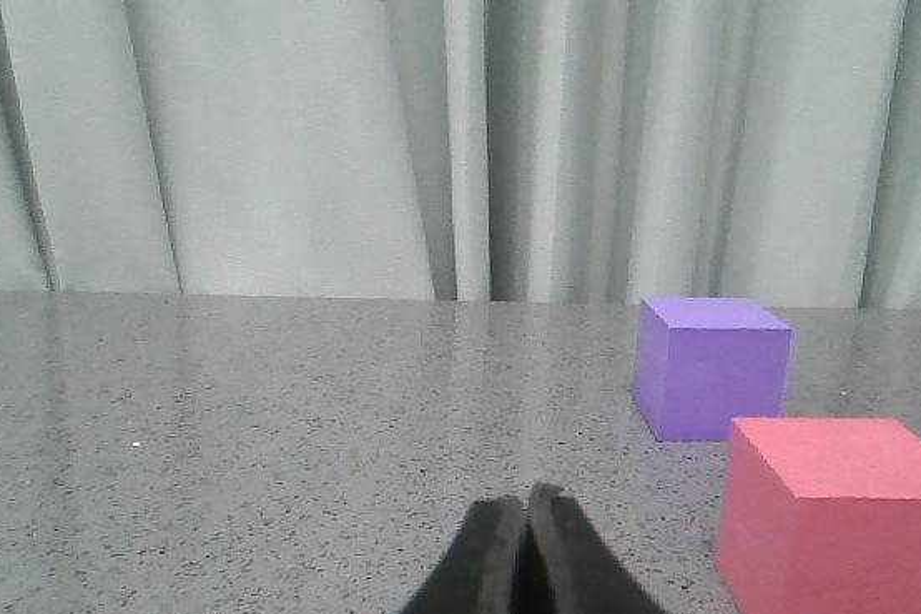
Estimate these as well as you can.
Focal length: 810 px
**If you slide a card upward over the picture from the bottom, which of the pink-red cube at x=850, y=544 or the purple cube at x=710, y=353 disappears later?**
The purple cube

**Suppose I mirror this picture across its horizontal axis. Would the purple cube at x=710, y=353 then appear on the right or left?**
Right

